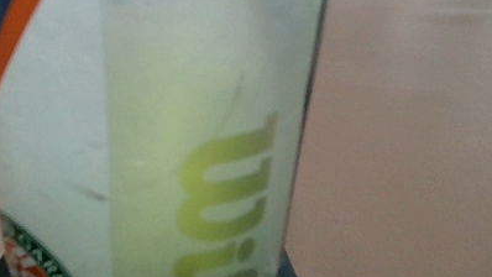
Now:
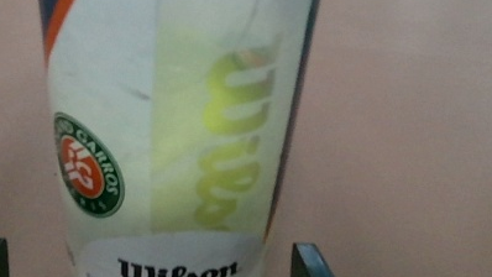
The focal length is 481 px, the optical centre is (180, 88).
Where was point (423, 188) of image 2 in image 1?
[434, 241]
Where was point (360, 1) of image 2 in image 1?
[354, 33]
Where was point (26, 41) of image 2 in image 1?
hidden
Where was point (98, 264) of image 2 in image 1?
out of view
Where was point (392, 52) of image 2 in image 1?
[390, 87]
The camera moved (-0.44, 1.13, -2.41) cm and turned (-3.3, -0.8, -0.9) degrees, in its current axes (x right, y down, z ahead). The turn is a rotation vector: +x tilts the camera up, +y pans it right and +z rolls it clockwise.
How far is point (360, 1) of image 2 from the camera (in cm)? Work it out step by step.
Same point in image 1: (354, 33)
Lens distortion: small
Corrected for the turn = (354, 33) rotated by (3.3, 0.8, 0.9) degrees = (364, 7)
Shift in y = 7 − 1 = 6 px, too small to triangulate
Estimated depth ≈ 55.9 cm
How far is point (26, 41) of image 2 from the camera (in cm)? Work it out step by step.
Same point in image 1: hidden, so can't triangulate
Estimated depth ≈ 43.1 cm
